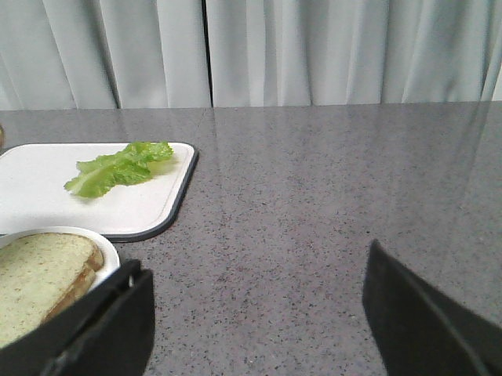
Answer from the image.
With the bread at (48, 268) as the reference, is the lettuce at (124, 168) to its left or right in the image?
right
Using the bread at (48, 268) as the baseline, is the lettuce at (124, 168) closer to the camera or farther from it?
farther
The lettuce at (124, 168) stays where it is. Does the bread at (48, 268) need to move up or down in the image to get there?
up
